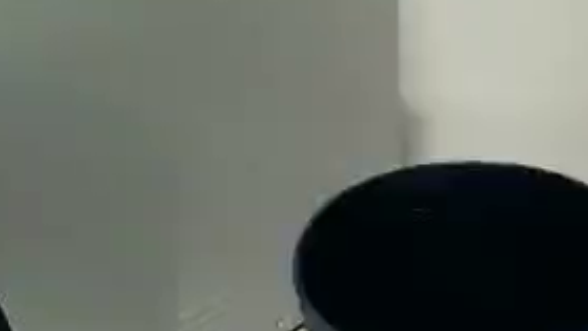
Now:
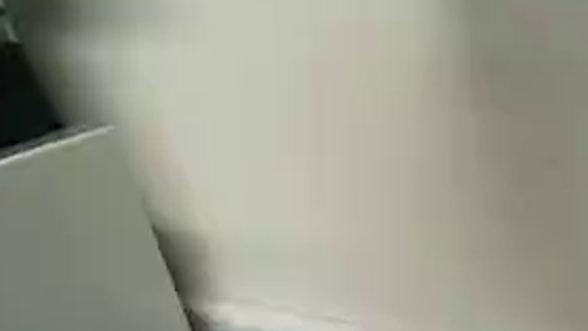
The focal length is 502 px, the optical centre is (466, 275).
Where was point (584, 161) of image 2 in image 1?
out of view
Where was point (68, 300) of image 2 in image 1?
[331, 124]
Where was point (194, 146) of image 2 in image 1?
[451, 8]
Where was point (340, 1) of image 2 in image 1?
out of view
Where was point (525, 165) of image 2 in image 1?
out of view
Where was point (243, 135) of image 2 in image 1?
out of view
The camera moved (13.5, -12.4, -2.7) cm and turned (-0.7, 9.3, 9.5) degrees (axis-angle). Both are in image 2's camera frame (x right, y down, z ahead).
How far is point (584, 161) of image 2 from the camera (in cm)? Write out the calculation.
Match in image 1: out of view, so can't triangulate
Depth by eye ≈ 38.4 cm
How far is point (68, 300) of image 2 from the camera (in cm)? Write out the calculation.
Match in image 1: (331, 124)
Lens distortion: small
Without the rotation = (331, 124) rotated by (0.7, -9.3, -9.5) degrees = (213, 140)
Shift in y = 140 − 300 = -160 px
Pixels from centre = 140 − 275 = -135 px
Depth = (focal length × move down − pixels from centre × move ahead) / shift = (502 × (-12.4) − (-135) × (-2.7)) / (-160) = (-6224.8 − 364.5) / (-160) = -6589.3 / (-160) = 41.2 cm
